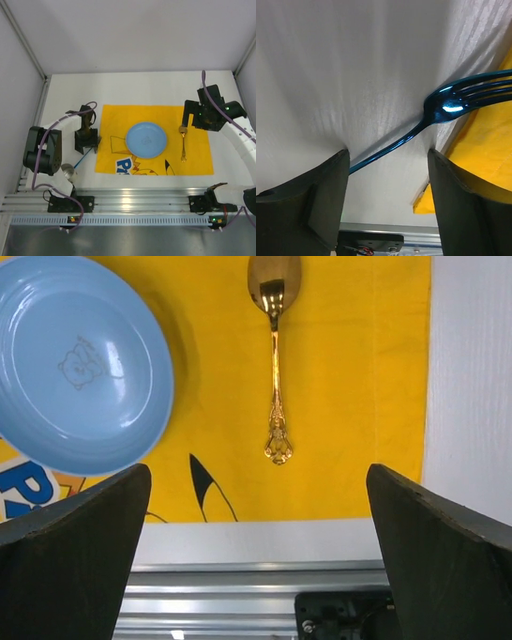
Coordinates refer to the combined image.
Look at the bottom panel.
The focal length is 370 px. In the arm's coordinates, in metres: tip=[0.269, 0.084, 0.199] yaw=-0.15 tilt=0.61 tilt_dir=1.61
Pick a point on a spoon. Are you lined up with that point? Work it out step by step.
Spoon: at (275, 274)
Spot straight below the gripper: (286, 386)
Error right in the picture ~ -0.011 m
Error up in the picture ~ 0.091 m
Picture right, in the arm's axes = (cos(yaw), sin(yaw)) = (cos(-0.15), sin(-0.15)) = (0.989, -0.149)
Picture up, in the arm's axes = (-sin(yaw), cos(yaw)) = (0.149, 0.989)
Move = error right * picture right + error up * picture up = -0.011 * (0.989, -0.149) + 0.091 * (0.149, 0.989) = (0.003, 0.092) m
New position = tip + move = (0.269, 0.084) + (0.003, 0.092) = (0.272, 0.176) m
Length of the move = sqrt(0.003**2 + 0.092**2) = 0.092 m
Lined up (within 0.02 m)? 0.092 >= 0.02, so no
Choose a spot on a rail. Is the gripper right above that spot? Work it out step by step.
Rail: at (248, 579)
Spot straight below the gripper: (286, 386)
Error right in the picture ~ -0.038 m
Error up in the picture ~ -0.219 m
Picture right, in the arm's axes = (cos(yaw), sin(yaw)) = (cos(-0.15), sin(-0.15)) = (0.989, -0.149)
Picture up, in the arm's axes = (-sin(yaw), cos(yaw)) = (0.149, 0.989)
Move = error right * picture right + error up * picture up = -0.038 * (0.989, -0.149) + (-0.219) * (0.149, 0.989) = (-0.070, -0.211) m
New position = tip + move = (0.269, 0.084) + (-0.070, -0.211) = (0.199, -0.127) m
Length of the move = sqrt((-0.070)**2 + (-0.211)**2) = 0.222 m
Lined up (within 0.02 m)? 0.222 >= 0.02, so no
